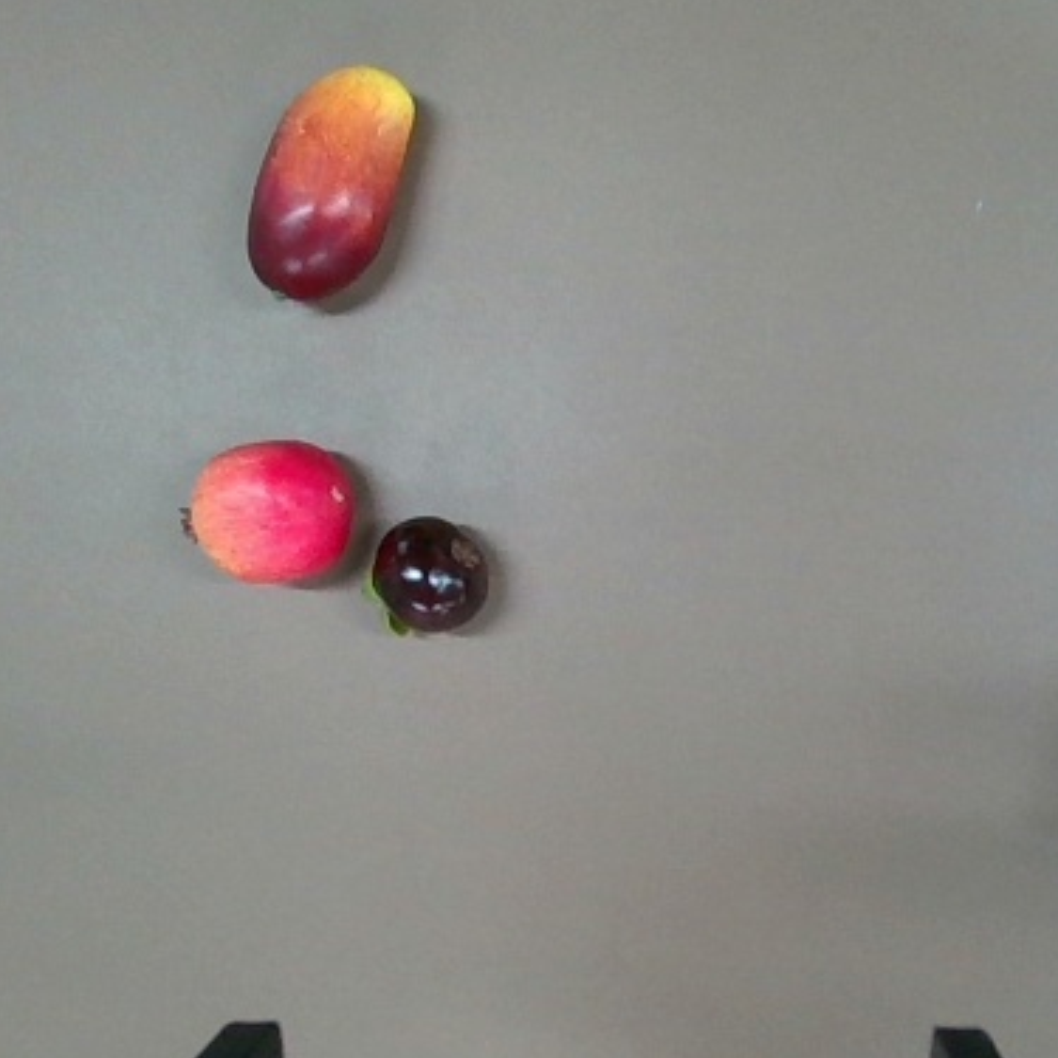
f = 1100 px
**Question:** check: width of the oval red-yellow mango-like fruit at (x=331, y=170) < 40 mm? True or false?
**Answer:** False.

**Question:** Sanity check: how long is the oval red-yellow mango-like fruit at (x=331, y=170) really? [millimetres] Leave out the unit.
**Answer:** 116

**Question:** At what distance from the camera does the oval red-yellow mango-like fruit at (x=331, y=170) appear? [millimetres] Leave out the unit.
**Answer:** 530

